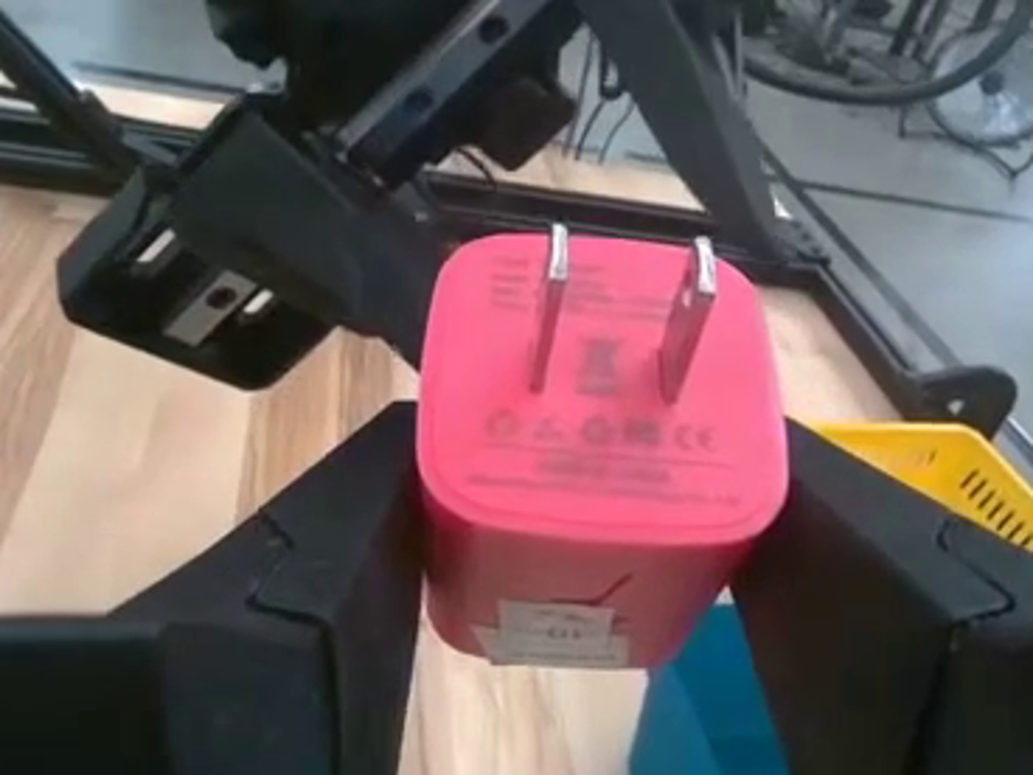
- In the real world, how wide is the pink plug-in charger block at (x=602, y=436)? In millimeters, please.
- 35 millimeters.
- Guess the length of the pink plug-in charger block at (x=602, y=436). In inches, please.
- 1.9 inches.
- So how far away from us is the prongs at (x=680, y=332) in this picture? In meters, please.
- 0.086 meters.
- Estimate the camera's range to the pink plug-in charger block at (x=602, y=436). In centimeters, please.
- 8.5 centimeters.
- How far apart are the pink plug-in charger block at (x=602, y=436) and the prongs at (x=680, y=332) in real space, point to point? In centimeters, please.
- 1.2 centimeters.
